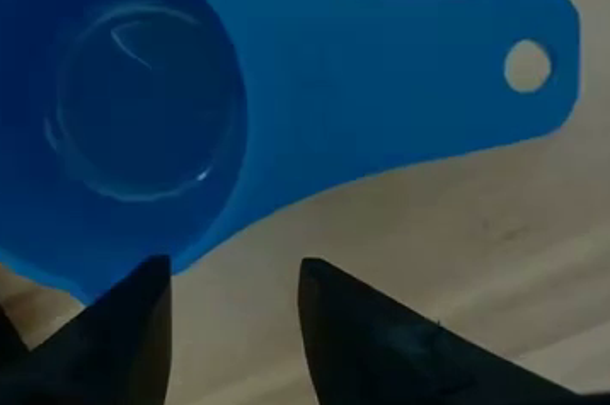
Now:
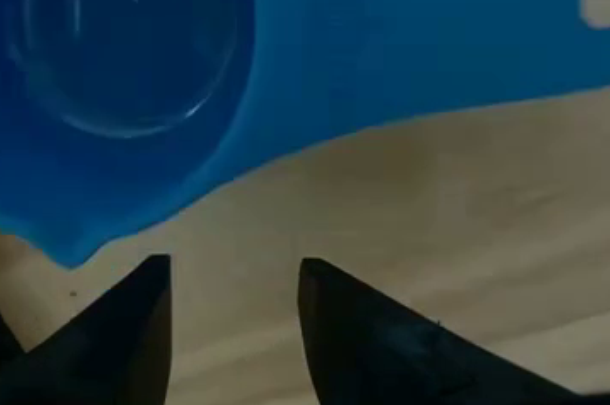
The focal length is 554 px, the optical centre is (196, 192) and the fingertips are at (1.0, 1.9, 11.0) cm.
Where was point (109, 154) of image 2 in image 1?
[134, 215]
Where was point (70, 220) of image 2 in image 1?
[100, 271]
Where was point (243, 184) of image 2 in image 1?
[253, 233]
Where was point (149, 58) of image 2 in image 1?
[163, 133]
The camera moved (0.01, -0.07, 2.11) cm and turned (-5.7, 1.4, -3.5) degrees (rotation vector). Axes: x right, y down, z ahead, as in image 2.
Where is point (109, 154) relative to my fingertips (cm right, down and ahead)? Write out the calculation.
Same point in image 1: (134, 215)
Lens distortion: small
Without the rotation = (134, 215) rotated by (5.7, -1.4, 3.5) degrees = (121, 156)
Parallax in x = 121 - 109 = 12 px
Pixels from centre = 121 - 196 = -75 px
Depth = (focal length * move right - pixels from centre * move ahead) / parallax = (554 * 0.01 - (-75) * 2.11) / 12 = (5.54 - (-158.25)) / 12 = 163.79 / 12 = 13.6 cm
Right of the camera = (x - centre x) * depth / focal length = (109 - 196) * 13.6 / 554 = -2.1 cm
Down from the camera = (y - centre y) * depth / focal length = (154 - 192) * 13.6 / 554 = -0.9 cm
From the fingertips = (right, down, depth) - fingertips = (-2.1, -0.9, 13.6) - (1.0, 1.9, 11.0) = (-3.1, -2.8, 2.6) cm
Between the fingers? no
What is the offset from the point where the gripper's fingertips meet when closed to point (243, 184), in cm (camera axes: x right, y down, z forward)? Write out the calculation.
Same point in image 1: (253, 233)
Lens distortion: small
Without the rotation = (253, 233) rotated by (5.7, -1.4, 3.5) degrees = (238, 181)
Parallax in x = 238 - 243 = -5 px, too small to triangulate
Depth ≈ 14.1 cm
Right of the camera = (x - centre x) * depth / focal length = (243 - 196) * 14.1 / 554 = 1.2 cm
Down from the camera = (y - centre y) * depth / focal length = (184 - 192) * 14.1 / 554 = -0.2 cm
From the fingertips = (right, down, depth) - fingertips = (1.2, -0.2, 14.1) - (1.0, 1.9, 11.0) = (0.2, -2.1, 3.1) cm
Between the fingers? no
